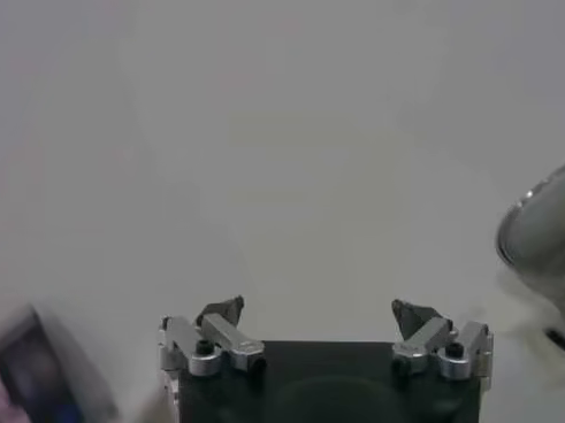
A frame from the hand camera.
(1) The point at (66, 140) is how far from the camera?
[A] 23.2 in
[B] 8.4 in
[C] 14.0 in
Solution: A
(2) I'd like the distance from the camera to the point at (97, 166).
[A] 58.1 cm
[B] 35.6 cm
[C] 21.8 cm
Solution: A
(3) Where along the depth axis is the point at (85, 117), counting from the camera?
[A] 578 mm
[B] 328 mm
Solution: A
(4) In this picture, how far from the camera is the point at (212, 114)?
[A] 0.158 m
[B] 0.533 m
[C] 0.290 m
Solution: B
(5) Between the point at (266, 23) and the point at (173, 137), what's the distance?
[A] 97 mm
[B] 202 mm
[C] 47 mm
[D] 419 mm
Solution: B
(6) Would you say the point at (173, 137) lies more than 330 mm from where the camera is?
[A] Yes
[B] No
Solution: A
